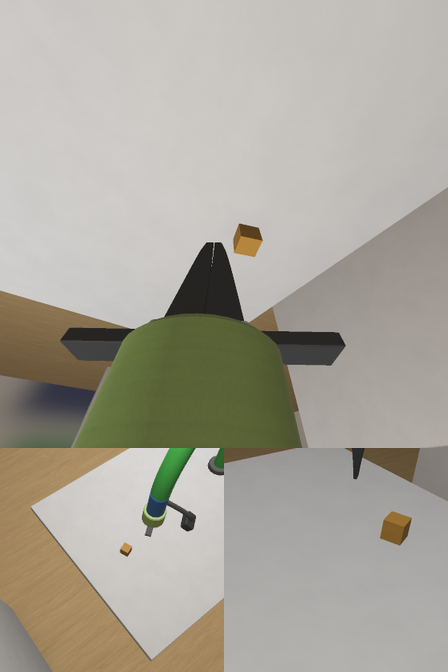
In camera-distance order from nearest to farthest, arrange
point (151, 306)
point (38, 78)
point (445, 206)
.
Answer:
1. point (38, 78)
2. point (151, 306)
3. point (445, 206)

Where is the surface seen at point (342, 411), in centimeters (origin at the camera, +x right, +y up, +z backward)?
(30.7, -48.5, -44.8)

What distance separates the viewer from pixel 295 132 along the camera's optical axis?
0.188 meters

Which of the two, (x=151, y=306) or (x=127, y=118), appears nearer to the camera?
(x=127, y=118)

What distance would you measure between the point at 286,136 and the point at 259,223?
0.377 ft

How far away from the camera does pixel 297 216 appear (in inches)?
9.67

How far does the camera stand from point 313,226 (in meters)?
0.255

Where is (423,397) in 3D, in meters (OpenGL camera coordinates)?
(0.415, -0.360, -0.360)

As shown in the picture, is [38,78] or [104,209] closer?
[38,78]

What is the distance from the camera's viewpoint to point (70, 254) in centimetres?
28.2

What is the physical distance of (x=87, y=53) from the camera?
153 mm

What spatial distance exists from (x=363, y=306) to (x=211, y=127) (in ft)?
2.131

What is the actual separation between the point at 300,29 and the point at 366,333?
2.191 feet

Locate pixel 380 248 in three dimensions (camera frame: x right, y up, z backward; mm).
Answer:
(503, -79, -558)

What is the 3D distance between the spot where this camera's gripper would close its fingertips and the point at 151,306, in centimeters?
30.1

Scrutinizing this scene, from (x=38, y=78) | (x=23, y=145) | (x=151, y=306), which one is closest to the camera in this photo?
(x=38, y=78)

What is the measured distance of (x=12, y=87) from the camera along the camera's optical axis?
16.5 cm

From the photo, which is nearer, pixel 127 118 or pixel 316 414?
pixel 127 118

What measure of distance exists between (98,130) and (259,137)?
0.173m

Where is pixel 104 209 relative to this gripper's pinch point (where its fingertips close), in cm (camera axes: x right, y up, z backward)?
(-15.5, 3.7, -9.1)

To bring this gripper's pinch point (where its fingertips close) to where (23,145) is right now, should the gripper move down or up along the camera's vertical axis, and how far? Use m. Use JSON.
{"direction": "up", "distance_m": 0.104}

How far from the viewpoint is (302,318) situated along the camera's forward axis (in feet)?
2.163

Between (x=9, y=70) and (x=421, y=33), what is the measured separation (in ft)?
1.198

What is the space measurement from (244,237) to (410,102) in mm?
220

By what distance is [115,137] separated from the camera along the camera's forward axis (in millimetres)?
189

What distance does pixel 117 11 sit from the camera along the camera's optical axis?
0.458 feet

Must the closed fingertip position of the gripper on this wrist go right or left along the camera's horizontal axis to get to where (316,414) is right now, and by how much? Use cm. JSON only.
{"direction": "right", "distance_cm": 26.9}
